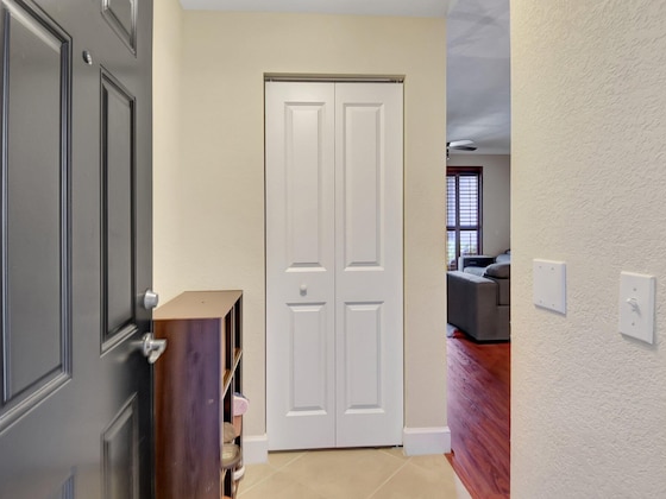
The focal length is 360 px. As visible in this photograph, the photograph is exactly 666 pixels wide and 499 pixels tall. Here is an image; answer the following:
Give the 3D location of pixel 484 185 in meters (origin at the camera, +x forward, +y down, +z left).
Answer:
(6.78, -1.17, -2.78)

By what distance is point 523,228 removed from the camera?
937 mm

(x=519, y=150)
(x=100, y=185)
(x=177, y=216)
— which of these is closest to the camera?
(x=100, y=185)

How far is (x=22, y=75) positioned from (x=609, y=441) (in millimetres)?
1140

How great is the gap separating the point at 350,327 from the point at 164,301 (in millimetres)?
984

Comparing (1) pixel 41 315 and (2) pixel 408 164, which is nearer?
(1) pixel 41 315

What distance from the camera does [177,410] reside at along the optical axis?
4.26 ft

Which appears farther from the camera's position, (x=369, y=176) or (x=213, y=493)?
(x=369, y=176)

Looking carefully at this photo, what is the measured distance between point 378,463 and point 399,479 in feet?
0.46

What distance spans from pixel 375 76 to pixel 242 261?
4.12 ft

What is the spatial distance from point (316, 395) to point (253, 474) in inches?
19.8

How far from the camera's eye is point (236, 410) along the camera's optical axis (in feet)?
5.56

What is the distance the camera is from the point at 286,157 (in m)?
1.98

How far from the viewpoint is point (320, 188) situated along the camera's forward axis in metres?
2.00

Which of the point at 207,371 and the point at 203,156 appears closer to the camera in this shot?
the point at 207,371

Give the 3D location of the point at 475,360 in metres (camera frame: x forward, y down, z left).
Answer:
(3.50, 1.06, -1.34)

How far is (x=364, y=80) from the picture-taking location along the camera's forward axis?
79.6 inches

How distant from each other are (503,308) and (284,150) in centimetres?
316

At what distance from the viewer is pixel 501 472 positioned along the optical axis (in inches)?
75.3

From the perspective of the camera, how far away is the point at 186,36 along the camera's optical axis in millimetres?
1878

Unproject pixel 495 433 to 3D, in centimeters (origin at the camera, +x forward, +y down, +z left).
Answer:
(228, 113, -100)

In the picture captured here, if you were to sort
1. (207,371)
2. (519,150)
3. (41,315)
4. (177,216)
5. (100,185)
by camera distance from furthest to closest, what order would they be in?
(177,216)
(207,371)
(519,150)
(100,185)
(41,315)

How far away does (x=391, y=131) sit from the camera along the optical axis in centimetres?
202
